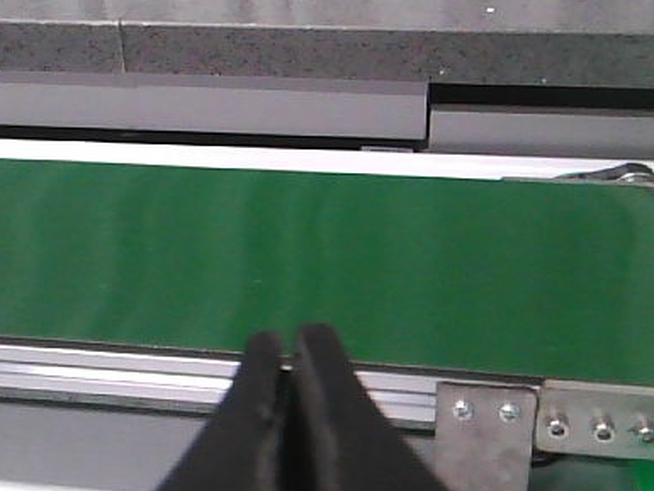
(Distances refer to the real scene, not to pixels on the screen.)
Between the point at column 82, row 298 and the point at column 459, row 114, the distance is 358 mm.
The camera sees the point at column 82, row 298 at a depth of 332 mm.
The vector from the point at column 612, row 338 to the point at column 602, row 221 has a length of 89 mm.
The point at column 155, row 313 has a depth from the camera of 324 mm.
